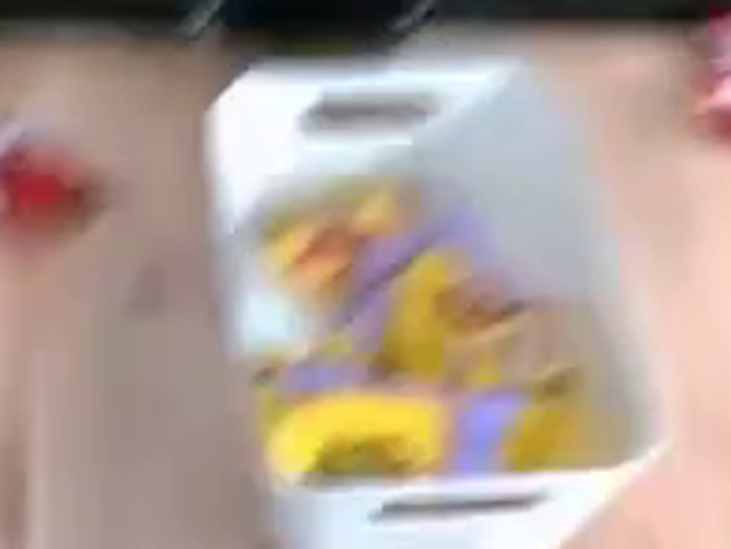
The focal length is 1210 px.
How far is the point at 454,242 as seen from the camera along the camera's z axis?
0.53m

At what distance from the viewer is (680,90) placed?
2.134ft

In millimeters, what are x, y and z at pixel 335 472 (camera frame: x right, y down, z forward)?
(-11, 70, 424)

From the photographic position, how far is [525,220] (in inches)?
20.40

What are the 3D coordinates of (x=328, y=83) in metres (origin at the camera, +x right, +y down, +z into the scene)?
(-0.017, -0.078, 0.512)

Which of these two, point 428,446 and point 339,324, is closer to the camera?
point 428,446

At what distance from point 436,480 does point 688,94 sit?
0.33 metres

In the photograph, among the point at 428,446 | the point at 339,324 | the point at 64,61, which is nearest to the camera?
the point at 428,446

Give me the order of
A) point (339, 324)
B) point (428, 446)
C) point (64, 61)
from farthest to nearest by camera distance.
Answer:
point (64, 61)
point (339, 324)
point (428, 446)

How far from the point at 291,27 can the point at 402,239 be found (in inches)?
6.76

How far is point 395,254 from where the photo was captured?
1.687 ft

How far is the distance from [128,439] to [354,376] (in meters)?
0.11

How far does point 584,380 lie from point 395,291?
81mm

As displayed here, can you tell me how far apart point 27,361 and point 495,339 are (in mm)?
192

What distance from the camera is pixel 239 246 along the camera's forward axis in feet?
1.70

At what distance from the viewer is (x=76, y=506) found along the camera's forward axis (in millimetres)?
455

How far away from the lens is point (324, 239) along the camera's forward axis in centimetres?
51.6

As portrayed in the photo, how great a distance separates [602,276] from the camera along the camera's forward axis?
0.46 m

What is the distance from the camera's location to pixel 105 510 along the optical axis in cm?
45.6

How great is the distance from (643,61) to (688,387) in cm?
20.2

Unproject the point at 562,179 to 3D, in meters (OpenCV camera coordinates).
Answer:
(0.075, -0.036, 0.497)
